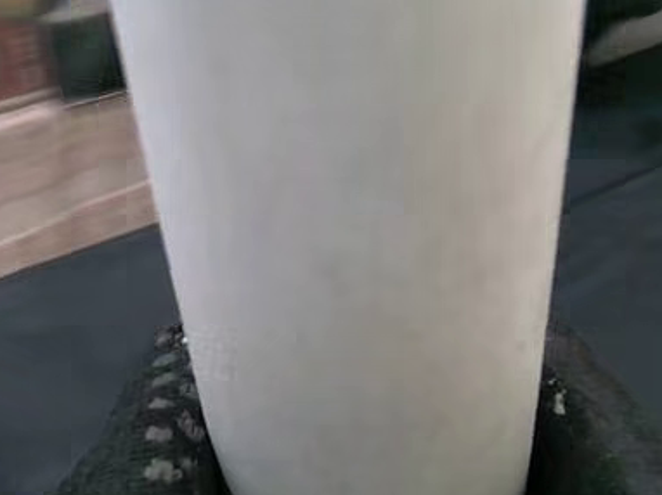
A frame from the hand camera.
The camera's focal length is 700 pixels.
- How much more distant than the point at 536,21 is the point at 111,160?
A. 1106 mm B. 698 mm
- B. 698 mm
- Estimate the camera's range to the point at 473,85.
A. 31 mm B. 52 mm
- B. 52 mm
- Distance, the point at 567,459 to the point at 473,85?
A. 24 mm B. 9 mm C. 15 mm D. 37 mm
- D. 37 mm
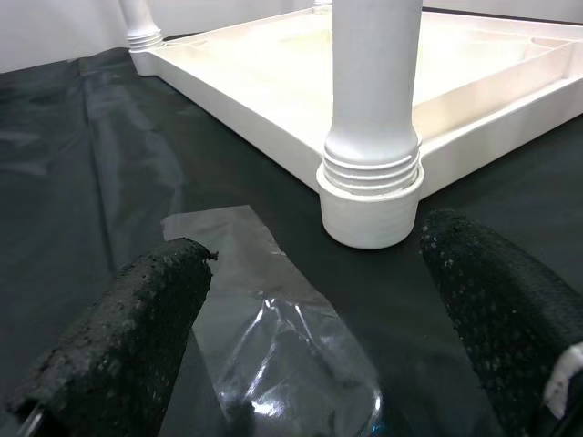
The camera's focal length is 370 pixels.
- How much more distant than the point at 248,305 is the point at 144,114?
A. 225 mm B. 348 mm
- A. 225 mm
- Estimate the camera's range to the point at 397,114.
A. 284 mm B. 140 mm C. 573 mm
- B. 140 mm
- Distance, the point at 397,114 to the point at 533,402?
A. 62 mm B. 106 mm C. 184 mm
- B. 106 mm
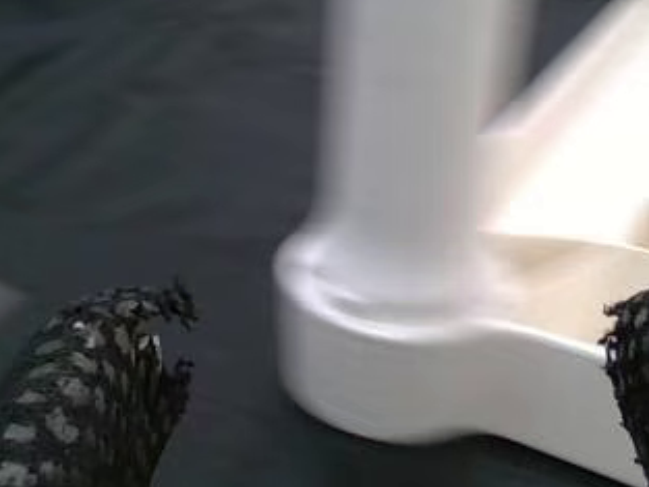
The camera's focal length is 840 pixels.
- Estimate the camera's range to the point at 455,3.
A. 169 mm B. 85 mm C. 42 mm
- A. 169 mm
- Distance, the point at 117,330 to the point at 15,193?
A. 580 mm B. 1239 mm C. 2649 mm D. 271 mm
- D. 271 mm
